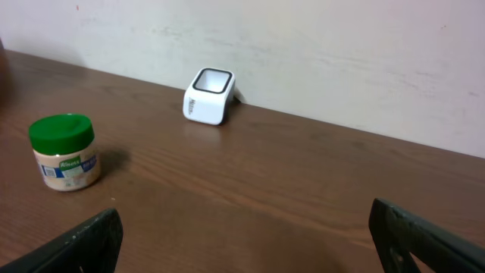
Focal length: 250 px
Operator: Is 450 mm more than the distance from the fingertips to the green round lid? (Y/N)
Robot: Y
